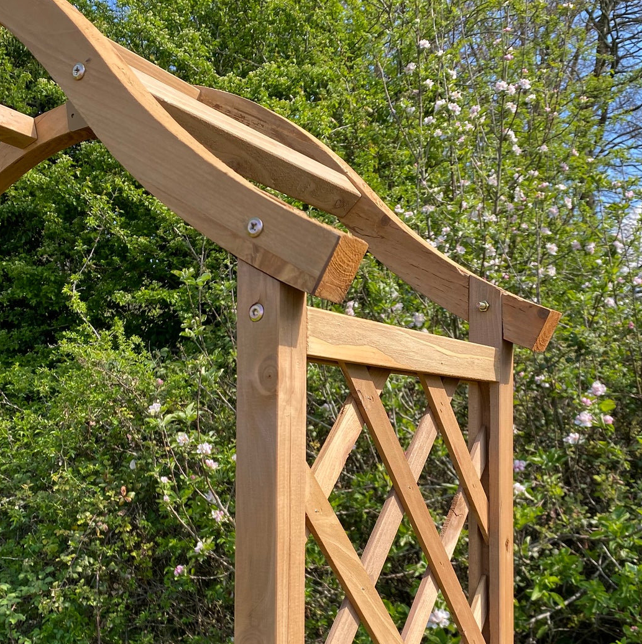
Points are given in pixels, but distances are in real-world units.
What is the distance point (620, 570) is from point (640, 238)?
4.95 ft

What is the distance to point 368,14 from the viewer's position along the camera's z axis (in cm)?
544

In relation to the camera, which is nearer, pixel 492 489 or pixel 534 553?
pixel 492 489

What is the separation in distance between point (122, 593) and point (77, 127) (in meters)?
2.59

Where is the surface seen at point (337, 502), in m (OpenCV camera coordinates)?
(0.06, 0.70, 3.10)

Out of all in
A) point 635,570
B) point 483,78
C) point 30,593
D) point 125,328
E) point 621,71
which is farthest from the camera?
point 621,71

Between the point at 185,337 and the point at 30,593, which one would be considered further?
the point at 185,337

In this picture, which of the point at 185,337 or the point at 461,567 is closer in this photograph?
the point at 461,567

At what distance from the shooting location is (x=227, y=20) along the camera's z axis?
5.89 m

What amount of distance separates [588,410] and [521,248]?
3.14 ft

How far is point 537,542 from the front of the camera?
2951 millimetres

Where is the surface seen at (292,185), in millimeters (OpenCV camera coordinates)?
(-51, -246, 1427)

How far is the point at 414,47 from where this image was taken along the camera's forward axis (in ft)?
16.8

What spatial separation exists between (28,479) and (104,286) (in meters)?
1.79

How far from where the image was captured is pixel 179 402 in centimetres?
378

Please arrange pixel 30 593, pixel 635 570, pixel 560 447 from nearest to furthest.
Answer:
pixel 635 570, pixel 560 447, pixel 30 593

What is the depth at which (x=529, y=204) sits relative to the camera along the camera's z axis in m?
3.58

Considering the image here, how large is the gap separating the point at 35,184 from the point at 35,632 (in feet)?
10.9

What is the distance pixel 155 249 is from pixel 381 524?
14.1ft

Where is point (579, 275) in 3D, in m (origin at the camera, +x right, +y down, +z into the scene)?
(1.17, -0.21, 3.62)

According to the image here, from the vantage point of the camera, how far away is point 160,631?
3.58m

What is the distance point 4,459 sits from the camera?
440 cm

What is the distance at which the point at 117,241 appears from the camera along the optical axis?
573cm
